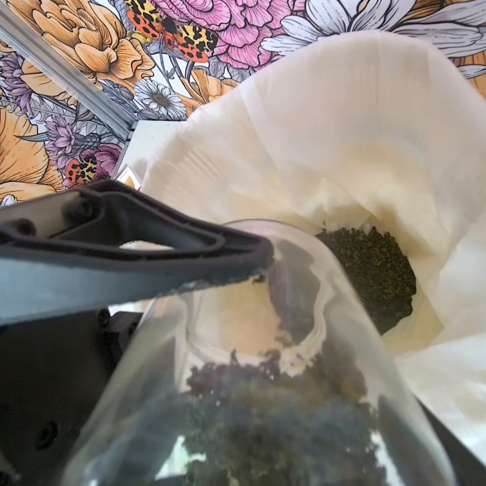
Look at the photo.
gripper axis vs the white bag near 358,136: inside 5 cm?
No
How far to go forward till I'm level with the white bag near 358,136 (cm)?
The fingertips would come level with the white bag near 358,136 after a forward move of 22.6 cm.
